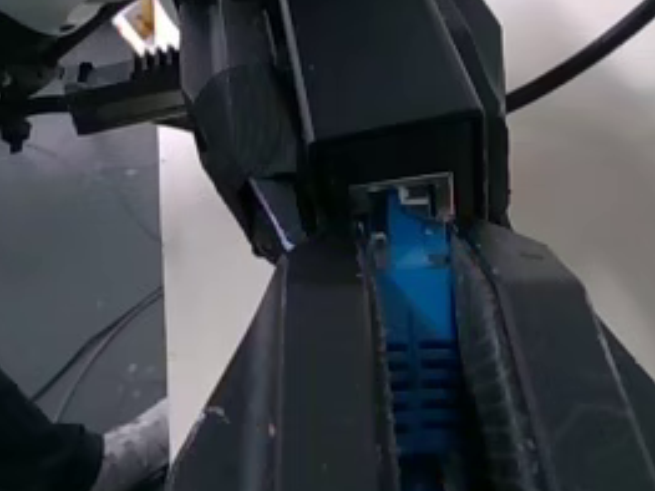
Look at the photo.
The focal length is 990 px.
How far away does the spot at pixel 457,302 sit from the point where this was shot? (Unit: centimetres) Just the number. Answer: 8.3
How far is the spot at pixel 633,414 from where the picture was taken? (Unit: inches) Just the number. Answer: 2.7
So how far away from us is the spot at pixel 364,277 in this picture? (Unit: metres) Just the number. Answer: 0.079
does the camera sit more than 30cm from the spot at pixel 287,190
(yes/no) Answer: No.
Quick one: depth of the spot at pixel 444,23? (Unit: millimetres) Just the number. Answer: 121
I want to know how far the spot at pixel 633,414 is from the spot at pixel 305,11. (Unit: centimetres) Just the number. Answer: 7.2
